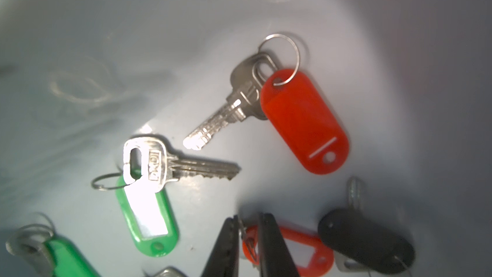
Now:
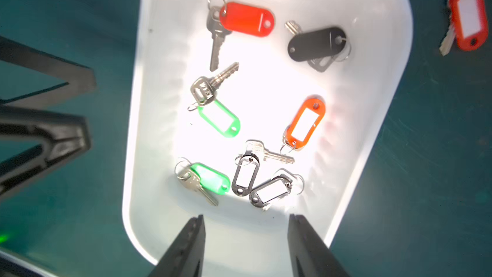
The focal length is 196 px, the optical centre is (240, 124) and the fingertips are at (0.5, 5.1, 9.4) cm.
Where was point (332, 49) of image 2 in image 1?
[381, 262]
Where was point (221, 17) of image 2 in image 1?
[268, 86]
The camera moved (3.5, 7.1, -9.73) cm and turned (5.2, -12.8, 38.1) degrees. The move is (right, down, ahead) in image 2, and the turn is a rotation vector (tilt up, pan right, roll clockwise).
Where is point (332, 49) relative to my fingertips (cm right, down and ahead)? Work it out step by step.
Match in image 1: (381, 262)
Lens distortion: small
Corrected for the turn = (381, 262) rotated by (-5.2, 12.8, -38.1) degrees = (561, 155)
Disparity in x = 561 - 332 = 229 px
Pixels from centre = 561 - 240 = 321 px
Depth = (focal length * move right - pixels from centre * move ahead) / disparity = (196 * 3.5 - 321 * (-9.73)) / 229 = (686 - (-3123.33)) / 229 = 3809.33 / 229 = 16.6 cm
Right of the camera ≈ 7.8 cm
Down from the camera ≈ -6.0 cm
From the fingertips = (right, down, depth) - fingertips = (7.8, -6.0, 16.6) - (0.5, 5.1, 9.4) = (7.3, -11.1, 7.2) cm
Would closing now pinch that exact spot? no
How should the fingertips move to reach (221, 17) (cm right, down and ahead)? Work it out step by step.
Match in image 1: (268, 86)
Lens distortion: small
Corrected for the turn = (268, 86) rotated by (-5.2, 12.8, -38.1) degrees = (285, 78)
Disparity in x = 285 - 221 = 64 px
Pixels from centre = 285 - 240 = 45 px
Depth = (focal length * move right - pixels from centre * move ahead) / disparity = (196 * 3.5 - 45 * (-9.73)) / 64 = (686 - (-437.85)) / 64 = 1123.85 / 64 = 17.6 cm
Right of the camera ≈ -1.7 cm
Down from the camera ≈ -9.0 cm
From the fingertips = (right, down, depth) - fingertips = (-1.7, -9.0, 17.6) - (0.5, 5.1, 9.4) = (-2.2, -14.1, 8.2) cm
Would closing now pinch that exact spot? no
